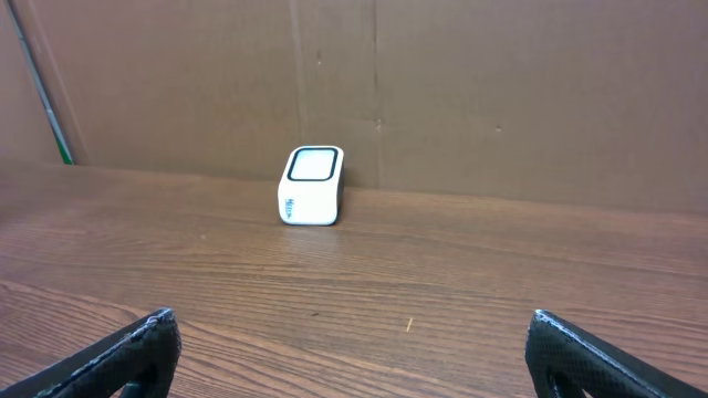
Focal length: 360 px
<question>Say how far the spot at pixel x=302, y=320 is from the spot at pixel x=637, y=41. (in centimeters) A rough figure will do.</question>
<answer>55 cm</answer>
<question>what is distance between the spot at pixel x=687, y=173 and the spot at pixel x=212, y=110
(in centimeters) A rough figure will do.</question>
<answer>80 cm</answer>
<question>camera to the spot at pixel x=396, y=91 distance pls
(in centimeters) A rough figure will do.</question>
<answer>59 cm</answer>
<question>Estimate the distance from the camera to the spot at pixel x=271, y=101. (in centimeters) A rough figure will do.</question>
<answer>67 cm</answer>
